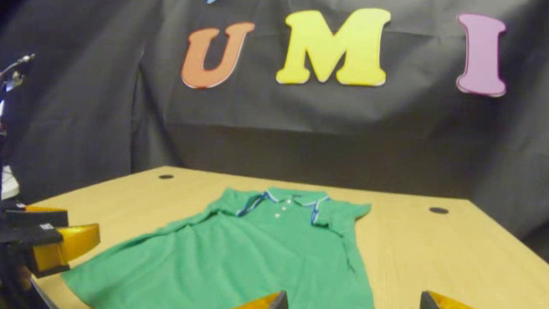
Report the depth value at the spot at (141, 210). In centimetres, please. 56.4
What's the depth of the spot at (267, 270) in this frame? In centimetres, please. 34.4
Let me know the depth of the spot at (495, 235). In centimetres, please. 37.8
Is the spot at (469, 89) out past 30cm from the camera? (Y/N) Y
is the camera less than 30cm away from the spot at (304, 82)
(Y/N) N
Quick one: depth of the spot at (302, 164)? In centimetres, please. 84.2
